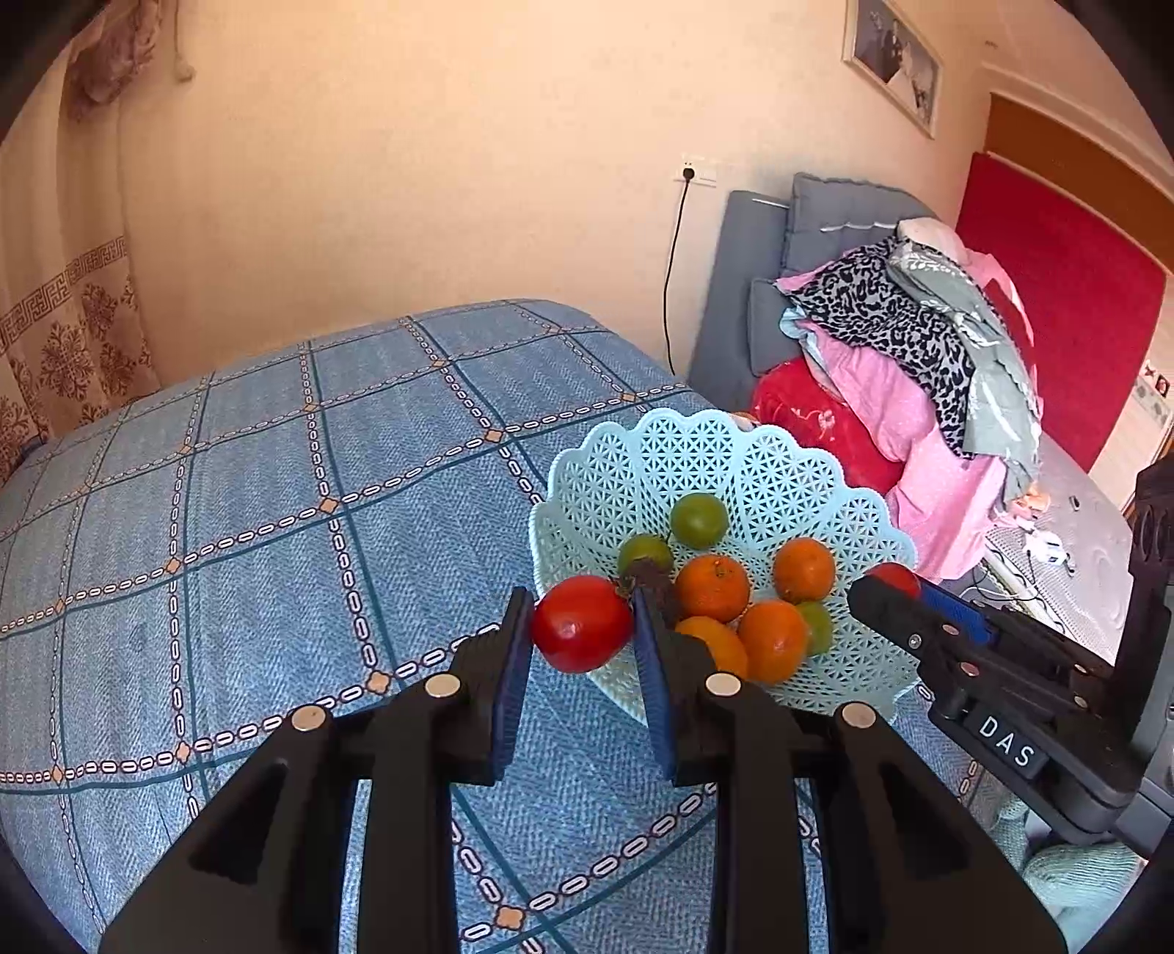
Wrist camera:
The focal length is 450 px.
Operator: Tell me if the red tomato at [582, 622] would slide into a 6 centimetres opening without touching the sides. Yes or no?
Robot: yes
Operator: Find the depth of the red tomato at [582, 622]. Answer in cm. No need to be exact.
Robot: 11
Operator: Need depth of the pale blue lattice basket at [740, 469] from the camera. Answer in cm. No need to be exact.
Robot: 29
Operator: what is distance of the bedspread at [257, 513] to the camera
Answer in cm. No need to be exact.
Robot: 25
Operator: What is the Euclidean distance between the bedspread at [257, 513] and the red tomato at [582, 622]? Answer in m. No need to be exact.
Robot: 0.26
